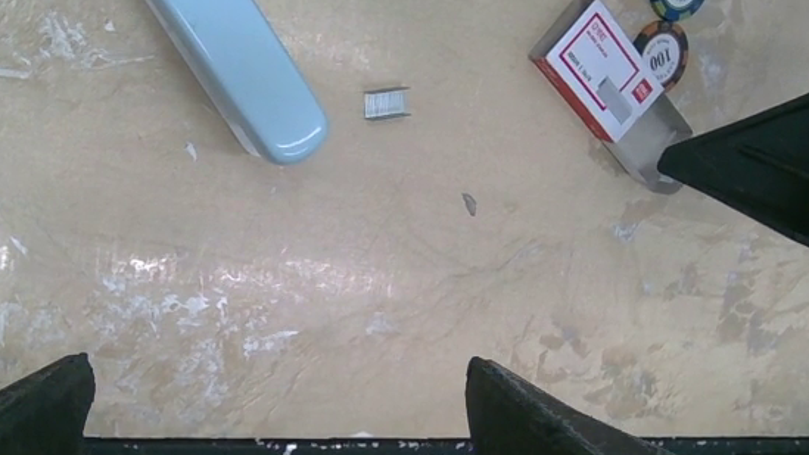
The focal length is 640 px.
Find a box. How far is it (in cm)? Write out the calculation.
Position in the image: (587, 59)
Endpoints: (589, 126), (652, 73)
Size in the image = √((652 − 589)² + (126 − 73)²) = 82 px
Real size ≈ 4.1 cm
Depth = focal length × real size / size in the image = 640 × 4.1 / 82 = 32.0 cm
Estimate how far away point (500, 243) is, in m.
0.35
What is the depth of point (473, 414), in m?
0.14
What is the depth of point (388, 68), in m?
0.29
